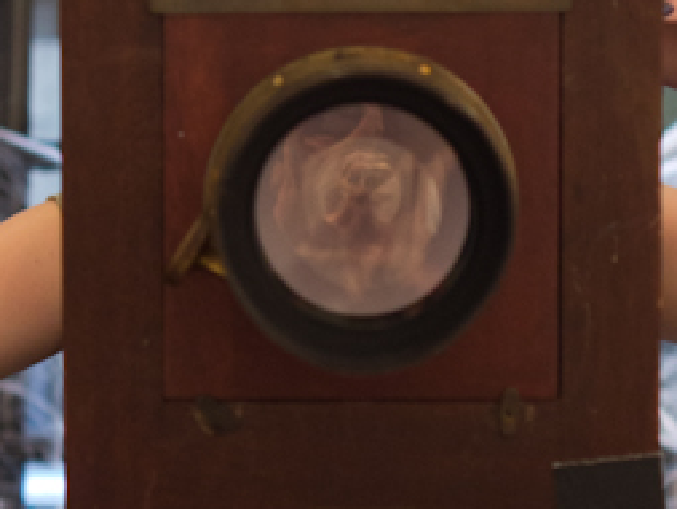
depth to the lens glass located at <362, 210> (m): 1.18
the camera lens located at <362, 207> to the surface at <635, 162> straight line (m): 0.15
camera range to the wooden box camera located at <359, 266> (m): 1.18
the camera lens located at <362, 207> camera depth (m): 1.18
depth reading for the surface at <624, 231> (m): 1.21
lens-to-surface at <635, 162> distance (m): 1.21
